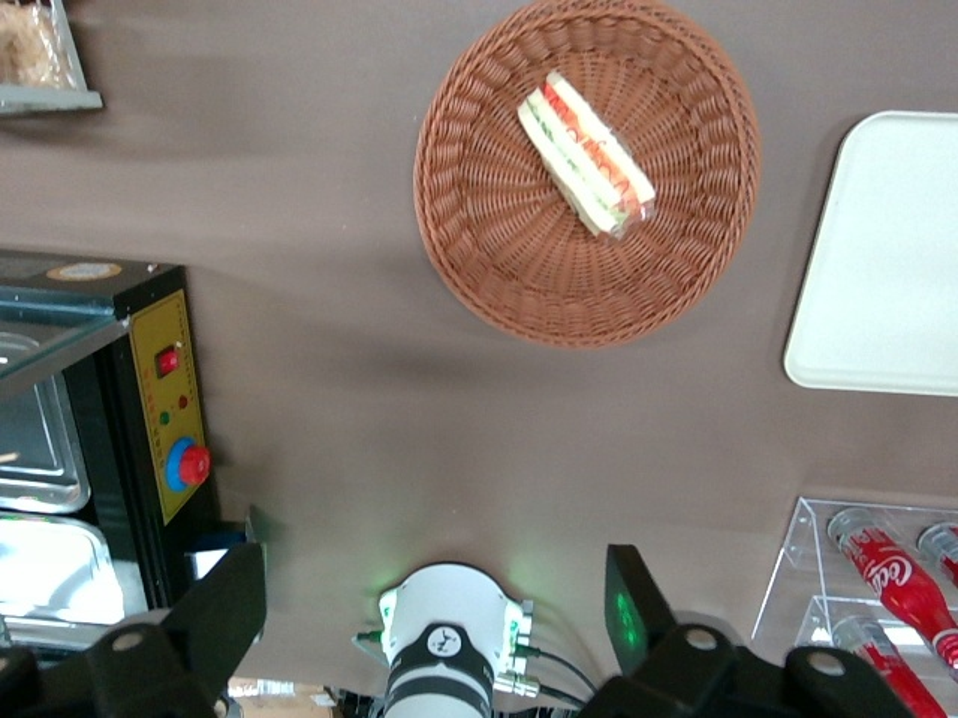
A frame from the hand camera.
How far is the sandwich near (587,154) from the fingertips, broken down into sideways, up-down and forward-back? Right: 9.5 cm, then up: 16.7 cm, then forward: 31.7 cm
Relative to where the hand is now, is the round reddish-brown wicker basket near (494,225) left or right? Right
vertical gripper-frame offset to the round reddish-brown wicker basket near (494,225)? Up: 12.1 cm
How far forward along the tool axis does the round reddish-brown wicker basket near (494,225) sit relative to the gripper's fingertips? 42.0 cm
